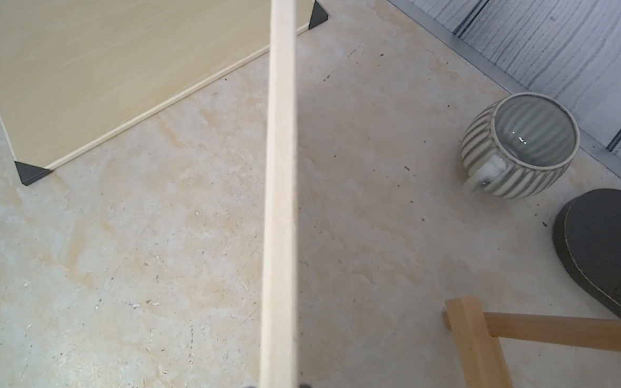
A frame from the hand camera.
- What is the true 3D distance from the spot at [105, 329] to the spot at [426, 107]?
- 446 mm
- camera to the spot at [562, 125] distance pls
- 386 mm
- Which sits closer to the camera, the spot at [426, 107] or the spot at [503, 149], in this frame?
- the spot at [503, 149]
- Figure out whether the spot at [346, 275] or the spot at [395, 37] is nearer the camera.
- the spot at [346, 275]
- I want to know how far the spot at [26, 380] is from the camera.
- 337 mm
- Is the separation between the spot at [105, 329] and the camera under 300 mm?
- no
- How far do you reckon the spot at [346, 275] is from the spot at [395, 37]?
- 314 mm
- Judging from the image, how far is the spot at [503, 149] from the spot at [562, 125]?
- 77 mm
